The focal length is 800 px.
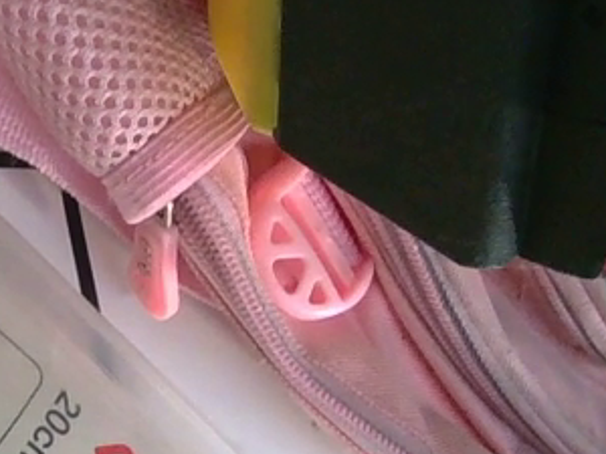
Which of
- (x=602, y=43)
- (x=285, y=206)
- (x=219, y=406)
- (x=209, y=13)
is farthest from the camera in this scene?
(x=219, y=406)

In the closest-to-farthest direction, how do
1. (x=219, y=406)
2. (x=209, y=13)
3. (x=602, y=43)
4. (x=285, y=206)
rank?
(x=602, y=43)
(x=209, y=13)
(x=285, y=206)
(x=219, y=406)

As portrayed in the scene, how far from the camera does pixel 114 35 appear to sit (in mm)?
124

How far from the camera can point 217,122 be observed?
0.13 metres

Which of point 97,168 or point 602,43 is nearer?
point 602,43

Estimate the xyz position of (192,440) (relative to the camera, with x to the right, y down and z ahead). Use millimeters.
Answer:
(-24, 46, 168)

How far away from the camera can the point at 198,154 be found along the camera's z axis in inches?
5.10

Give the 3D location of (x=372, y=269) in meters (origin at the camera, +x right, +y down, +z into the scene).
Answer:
(0.014, 0.009, 0.165)

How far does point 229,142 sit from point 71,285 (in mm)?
55

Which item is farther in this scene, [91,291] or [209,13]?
[91,291]

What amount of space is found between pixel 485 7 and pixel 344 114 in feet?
0.07

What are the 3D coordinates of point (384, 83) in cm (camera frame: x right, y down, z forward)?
(1.0, -1.8, 10.5)

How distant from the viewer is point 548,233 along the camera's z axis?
106mm

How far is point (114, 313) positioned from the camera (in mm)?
171

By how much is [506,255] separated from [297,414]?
0.346 ft

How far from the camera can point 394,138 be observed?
107mm

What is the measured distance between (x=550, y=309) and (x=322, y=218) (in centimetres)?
6.7

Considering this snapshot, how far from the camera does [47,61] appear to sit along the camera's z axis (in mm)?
123

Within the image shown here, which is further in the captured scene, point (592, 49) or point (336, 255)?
point (336, 255)

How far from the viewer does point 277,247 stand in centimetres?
15.0

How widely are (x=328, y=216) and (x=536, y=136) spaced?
6.0 centimetres

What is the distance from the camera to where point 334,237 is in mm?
157

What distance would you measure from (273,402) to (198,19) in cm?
9.8
